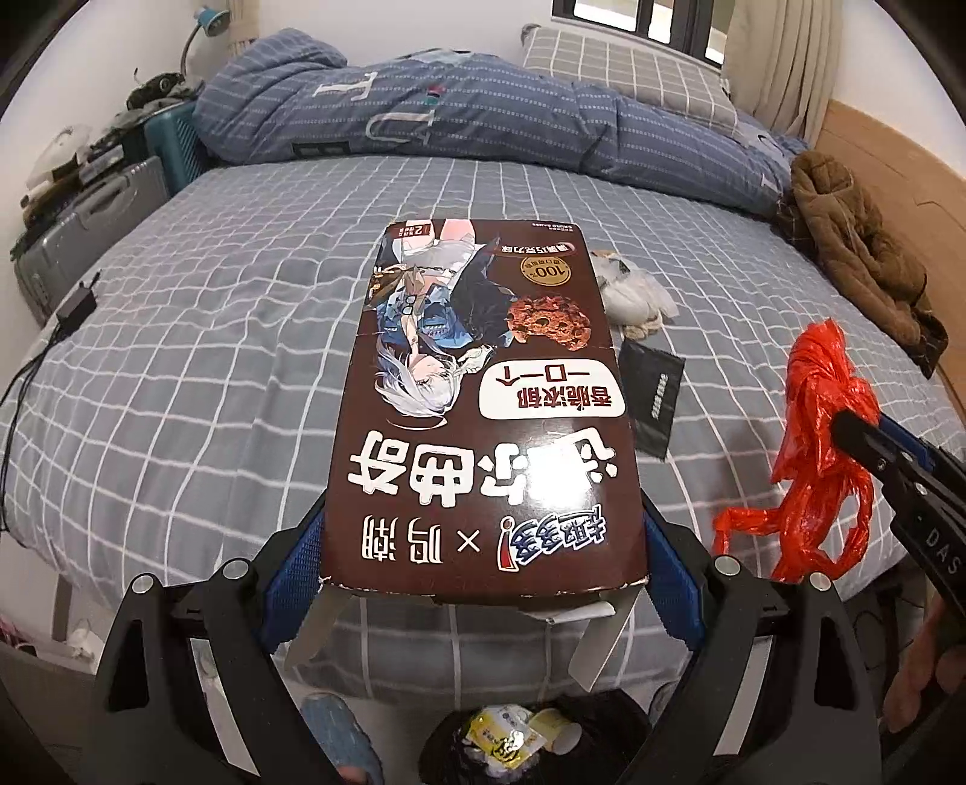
Q: Would the big brown cookie box @ (483,411) make it through a 20 cm-wide passage?
Options: Yes | No
A: Yes
Q: What's the camera depth reading for the big brown cookie box @ (483,411)?
Options: 11 cm | 18 cm | 30 cm
A: 11 cm
